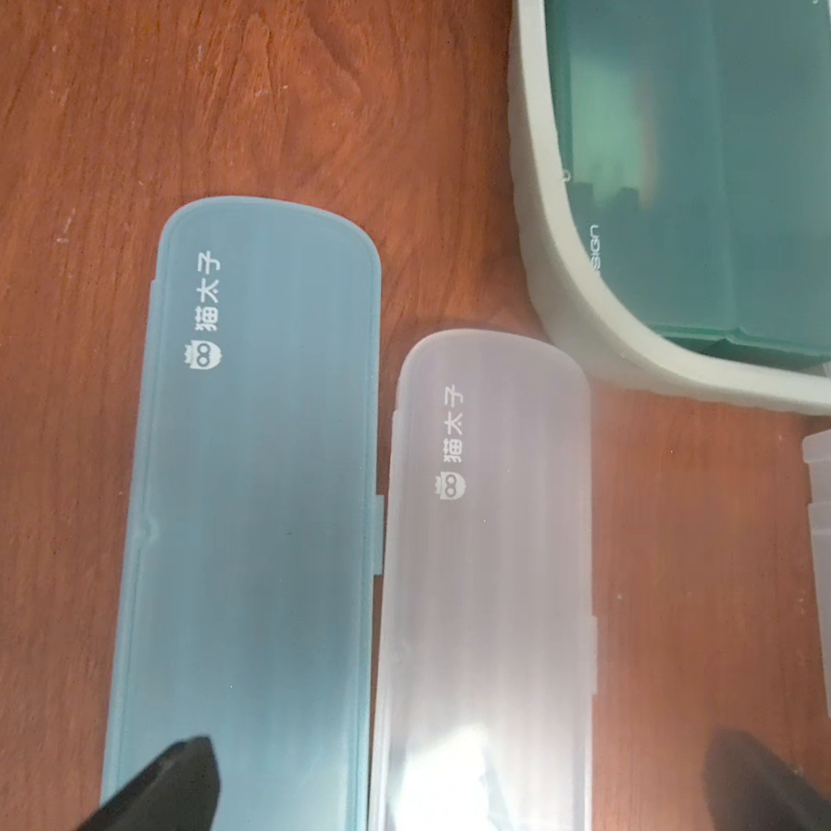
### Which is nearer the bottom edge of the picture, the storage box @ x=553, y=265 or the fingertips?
The fingertips.

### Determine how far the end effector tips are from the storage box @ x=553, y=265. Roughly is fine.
13 cm.

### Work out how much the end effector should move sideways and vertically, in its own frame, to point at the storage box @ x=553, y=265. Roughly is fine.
3 cm right, 6 cm up.

